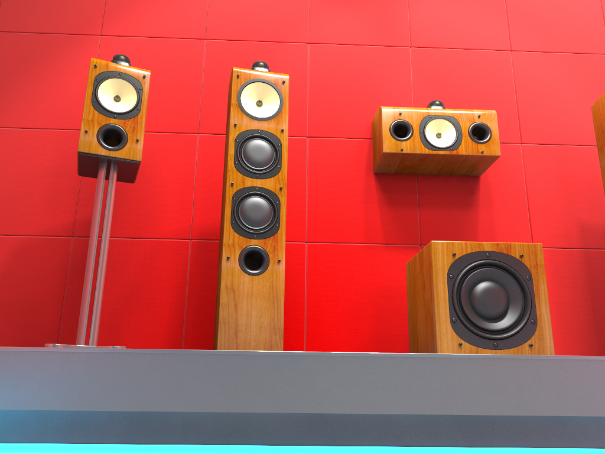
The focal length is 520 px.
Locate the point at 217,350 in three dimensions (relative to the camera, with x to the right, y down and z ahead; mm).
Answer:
(-223, 323, 1367)

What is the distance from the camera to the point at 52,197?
2282 millimetres

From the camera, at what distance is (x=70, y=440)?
148cm

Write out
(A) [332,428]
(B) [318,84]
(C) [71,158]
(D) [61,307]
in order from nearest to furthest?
(A) [332,428], (D) [61,307], (C) [71,158], (B) [318,84]

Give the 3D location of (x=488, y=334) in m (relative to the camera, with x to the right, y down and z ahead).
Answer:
(0.56, 0.33, 1.58)

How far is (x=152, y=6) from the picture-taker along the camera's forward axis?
8.44 ft

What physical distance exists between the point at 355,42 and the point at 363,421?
1799mm

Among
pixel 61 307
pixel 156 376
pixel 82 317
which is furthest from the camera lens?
pixel 61 307

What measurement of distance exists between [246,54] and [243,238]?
3.94 ft

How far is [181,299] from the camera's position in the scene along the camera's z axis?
2184 millimetres

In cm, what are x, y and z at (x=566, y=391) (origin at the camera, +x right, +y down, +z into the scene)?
(69, 43, 138)

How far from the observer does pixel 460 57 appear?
2.57m

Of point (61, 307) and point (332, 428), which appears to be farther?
point (61, 307)

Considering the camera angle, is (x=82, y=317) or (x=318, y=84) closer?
(x=82, y=317)

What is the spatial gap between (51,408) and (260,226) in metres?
0.78

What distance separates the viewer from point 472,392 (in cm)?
137

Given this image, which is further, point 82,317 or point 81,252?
point 81,252

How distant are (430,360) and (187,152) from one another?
1.47m

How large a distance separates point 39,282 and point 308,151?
4.19ft

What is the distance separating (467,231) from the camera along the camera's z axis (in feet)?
7.61

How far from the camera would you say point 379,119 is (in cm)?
227

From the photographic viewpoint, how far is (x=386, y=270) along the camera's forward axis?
2.26m

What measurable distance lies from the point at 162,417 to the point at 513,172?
1.82 meters
